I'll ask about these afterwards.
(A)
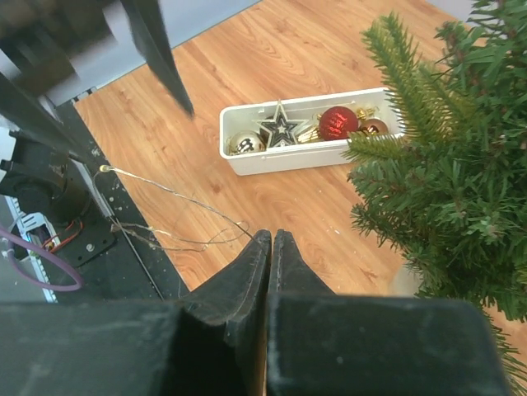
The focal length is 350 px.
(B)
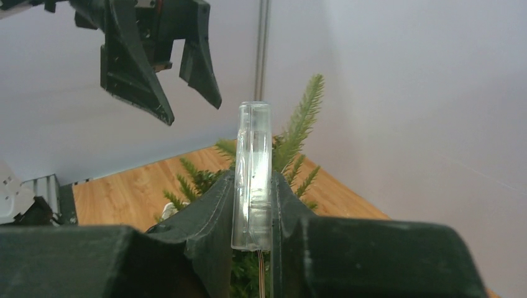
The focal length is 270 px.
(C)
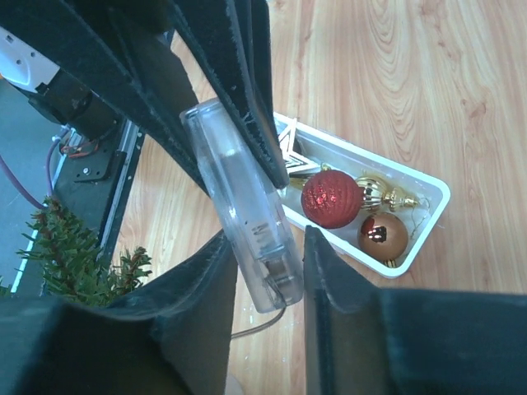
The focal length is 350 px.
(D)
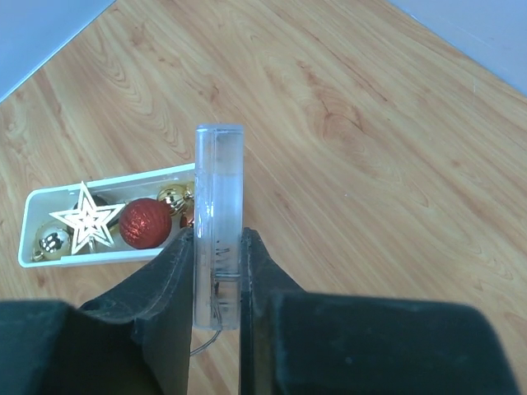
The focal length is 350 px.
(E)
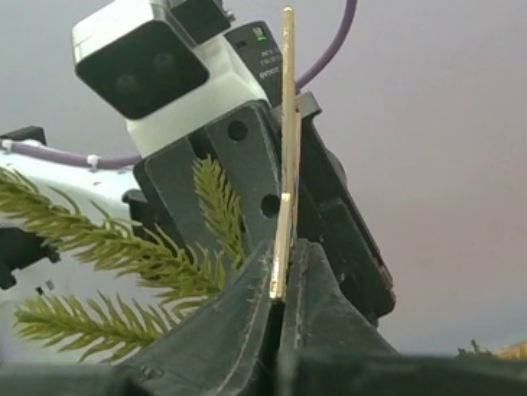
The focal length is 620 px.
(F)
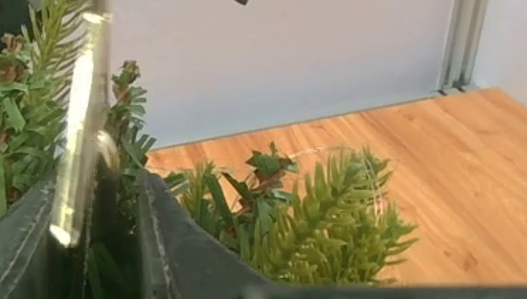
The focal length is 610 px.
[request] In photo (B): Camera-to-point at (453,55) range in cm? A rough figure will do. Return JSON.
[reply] {"result_cm": 52}
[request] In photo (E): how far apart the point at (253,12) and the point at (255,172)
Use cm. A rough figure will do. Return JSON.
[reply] {"result_cm": 58}
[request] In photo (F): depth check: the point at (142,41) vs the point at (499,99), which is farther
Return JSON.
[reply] {"result": "point at (499,99)"}
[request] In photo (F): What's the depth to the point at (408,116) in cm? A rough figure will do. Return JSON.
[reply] {"result_cm": 89}
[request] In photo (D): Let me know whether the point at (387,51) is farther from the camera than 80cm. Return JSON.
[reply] {"result": false}
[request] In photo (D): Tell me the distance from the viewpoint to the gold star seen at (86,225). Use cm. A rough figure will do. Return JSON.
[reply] {"result_cm": 41}
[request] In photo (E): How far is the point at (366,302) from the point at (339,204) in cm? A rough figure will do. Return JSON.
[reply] {"result_cm": 4}
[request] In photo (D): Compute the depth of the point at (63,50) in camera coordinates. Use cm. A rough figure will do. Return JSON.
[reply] {"result_cm": 58}
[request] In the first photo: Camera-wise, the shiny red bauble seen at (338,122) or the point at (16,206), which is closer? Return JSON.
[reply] {"result": "shiny red bauble seen at (338,122)"}
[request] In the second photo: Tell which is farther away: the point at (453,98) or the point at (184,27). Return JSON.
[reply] {"result": "point at (453,98)"}
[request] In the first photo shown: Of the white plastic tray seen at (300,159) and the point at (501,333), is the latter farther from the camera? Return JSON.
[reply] {"result": false}
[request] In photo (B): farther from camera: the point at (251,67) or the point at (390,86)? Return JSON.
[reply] {"result": "point at (251,67)"}
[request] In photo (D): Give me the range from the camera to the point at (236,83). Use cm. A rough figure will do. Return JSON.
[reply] {"result_cm": 48}
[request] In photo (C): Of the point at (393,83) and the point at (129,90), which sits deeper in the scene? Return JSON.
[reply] {"result": "point at (393,83)"}
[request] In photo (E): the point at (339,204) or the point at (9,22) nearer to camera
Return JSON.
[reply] {"result": "point at (339,204)"}
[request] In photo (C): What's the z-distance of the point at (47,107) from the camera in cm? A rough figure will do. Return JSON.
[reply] {"result_cm": 49}
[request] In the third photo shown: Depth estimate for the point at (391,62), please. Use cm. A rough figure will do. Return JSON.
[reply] {"result_cm": 45}
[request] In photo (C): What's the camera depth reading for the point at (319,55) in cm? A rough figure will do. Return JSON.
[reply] {"result_cm": 50}
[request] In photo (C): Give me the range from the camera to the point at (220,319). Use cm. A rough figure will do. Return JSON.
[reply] {"result_cm": 10}
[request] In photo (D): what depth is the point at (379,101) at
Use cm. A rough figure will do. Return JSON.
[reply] {"result_cm": 42}
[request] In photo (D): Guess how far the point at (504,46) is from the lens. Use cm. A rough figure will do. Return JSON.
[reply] {"result_cm": 37}
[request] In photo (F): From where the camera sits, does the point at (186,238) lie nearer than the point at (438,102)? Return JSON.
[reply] {"result": true}
